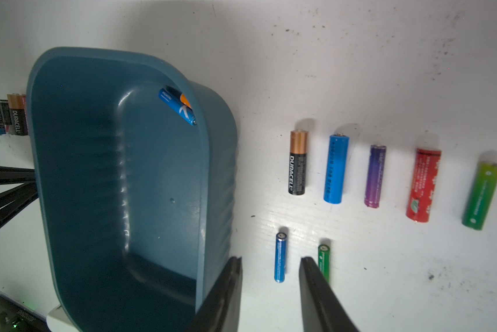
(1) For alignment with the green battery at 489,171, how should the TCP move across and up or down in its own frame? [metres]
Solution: 0.140 metres to the right, 0.025 metres up
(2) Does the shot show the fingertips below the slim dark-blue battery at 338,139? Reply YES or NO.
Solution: YES
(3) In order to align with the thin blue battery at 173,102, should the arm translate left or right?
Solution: left
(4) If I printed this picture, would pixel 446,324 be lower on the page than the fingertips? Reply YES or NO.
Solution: YES
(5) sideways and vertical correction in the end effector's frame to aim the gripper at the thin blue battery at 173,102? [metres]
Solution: 0.084 metres to the left, 0.051 metres up
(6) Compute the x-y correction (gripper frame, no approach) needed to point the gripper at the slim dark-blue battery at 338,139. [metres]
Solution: 0.051 metres to the right, 0.035 metres up
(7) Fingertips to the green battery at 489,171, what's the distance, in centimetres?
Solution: 15.0 centimetres
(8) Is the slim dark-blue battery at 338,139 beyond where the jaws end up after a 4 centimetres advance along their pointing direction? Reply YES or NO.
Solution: YES
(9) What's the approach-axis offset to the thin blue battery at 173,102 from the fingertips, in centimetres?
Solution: 11.3 centimetres
